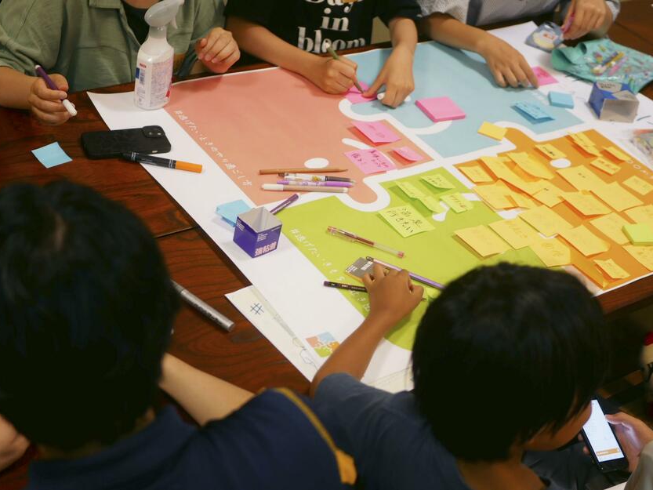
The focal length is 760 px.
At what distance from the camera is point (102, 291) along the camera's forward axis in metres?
0.57

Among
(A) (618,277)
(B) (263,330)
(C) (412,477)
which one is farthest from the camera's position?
(A) (618,277)

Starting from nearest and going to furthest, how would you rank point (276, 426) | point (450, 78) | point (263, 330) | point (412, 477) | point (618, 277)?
point (276, 426) → point (412, 477) → point (263, 330) → point (618, 277) → point (450, 78)

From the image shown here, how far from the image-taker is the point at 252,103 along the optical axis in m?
1.59

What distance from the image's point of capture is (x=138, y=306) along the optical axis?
1.98 feet

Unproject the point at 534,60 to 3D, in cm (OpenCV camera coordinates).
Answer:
(53, -47, 195)

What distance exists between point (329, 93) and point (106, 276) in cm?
116

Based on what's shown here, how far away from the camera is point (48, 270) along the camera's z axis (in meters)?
0.56

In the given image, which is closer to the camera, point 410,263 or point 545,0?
point 410,263

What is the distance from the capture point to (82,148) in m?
1.38

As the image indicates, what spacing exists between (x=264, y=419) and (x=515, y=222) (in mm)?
856

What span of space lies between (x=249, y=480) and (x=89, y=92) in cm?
107

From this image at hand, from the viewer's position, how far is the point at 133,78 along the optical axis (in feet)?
5.74

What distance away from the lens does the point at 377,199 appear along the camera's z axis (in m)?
1.40

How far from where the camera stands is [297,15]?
1.89m

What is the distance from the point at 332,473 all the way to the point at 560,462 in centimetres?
69

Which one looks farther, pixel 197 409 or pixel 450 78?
pixel 450 78

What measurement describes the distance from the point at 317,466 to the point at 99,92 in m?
1.06

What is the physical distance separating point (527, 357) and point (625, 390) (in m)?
1.43

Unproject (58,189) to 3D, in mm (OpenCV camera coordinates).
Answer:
(-208, -43, 594)

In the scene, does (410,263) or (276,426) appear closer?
(276,426)

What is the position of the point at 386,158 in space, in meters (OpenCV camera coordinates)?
(0.12, -0.17, 1.51)

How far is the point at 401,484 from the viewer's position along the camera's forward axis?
0.90 metres
